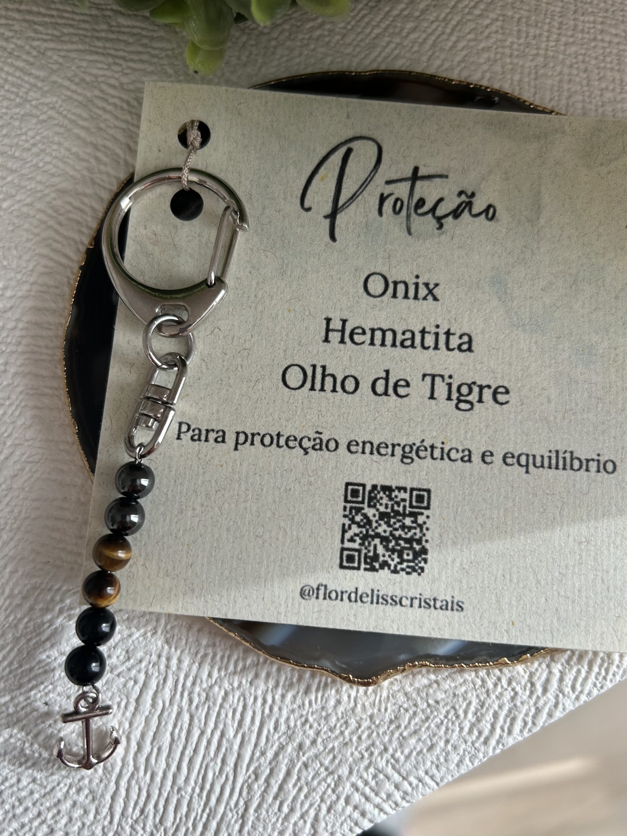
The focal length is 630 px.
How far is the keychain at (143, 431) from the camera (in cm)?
12.5
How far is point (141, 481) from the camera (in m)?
0.119
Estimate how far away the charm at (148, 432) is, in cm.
12.5
